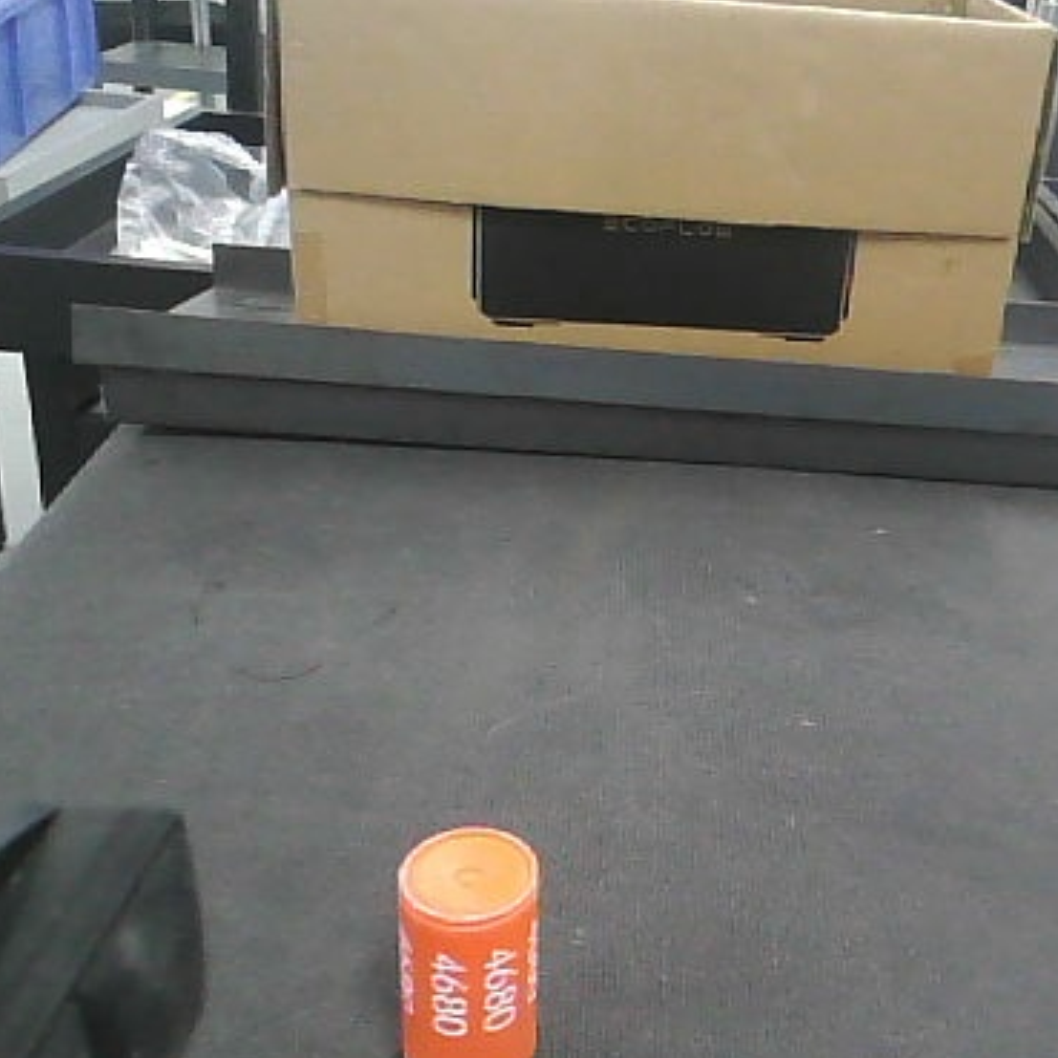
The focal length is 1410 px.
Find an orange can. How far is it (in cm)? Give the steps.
Position in the image: (465, 878)
Edge pixels: (399, 963), (537, 963)
Apparent size = 537 - 399 = 138 px
True size ~ 4.5 cm
Depth = focal length * true size / apparent size = 1410 * 4.5 / 138 = 46.0 cm
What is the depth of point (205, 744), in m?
0.643
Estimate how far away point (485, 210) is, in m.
0.876
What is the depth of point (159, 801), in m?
0.606
